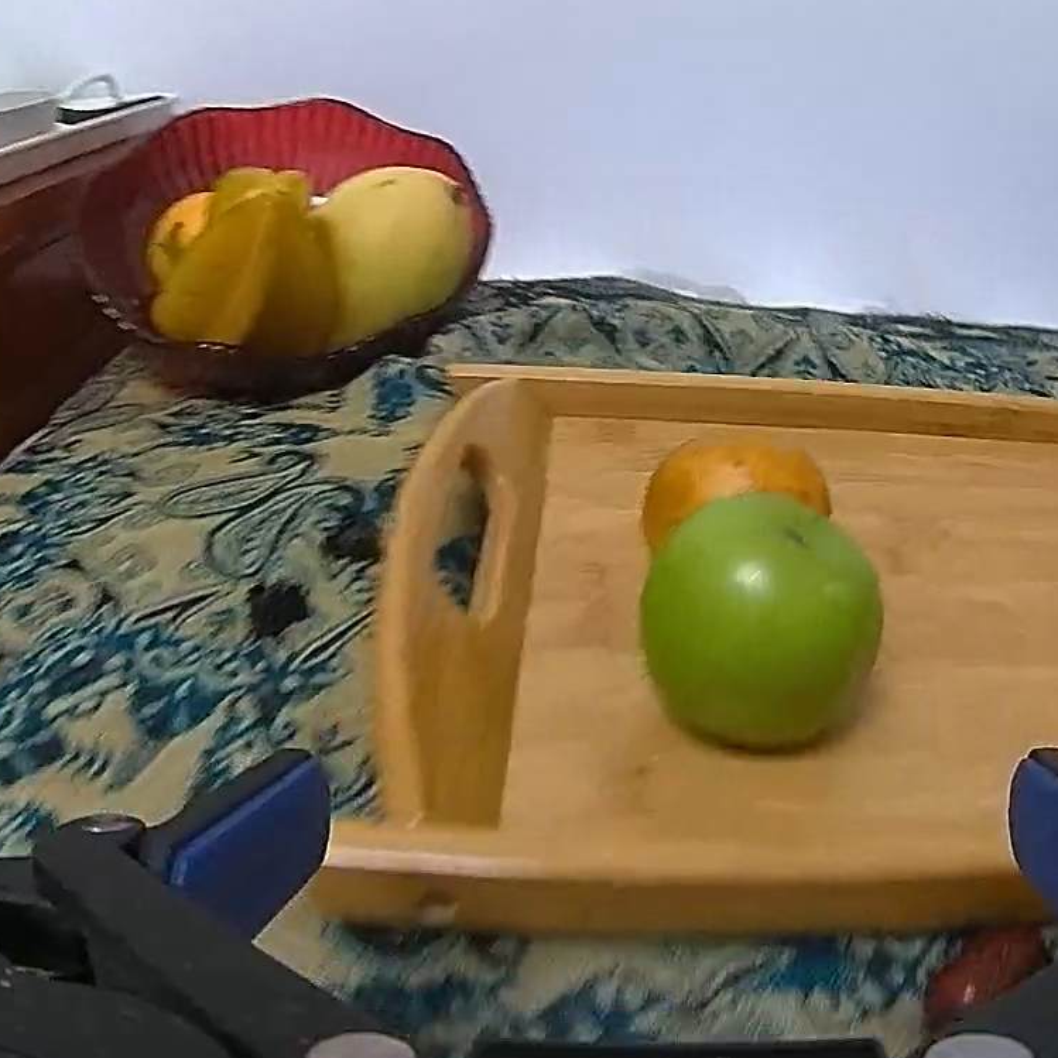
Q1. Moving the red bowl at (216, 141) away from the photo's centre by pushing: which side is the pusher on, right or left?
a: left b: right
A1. b: right

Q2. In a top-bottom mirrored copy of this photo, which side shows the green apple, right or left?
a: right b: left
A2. a: right

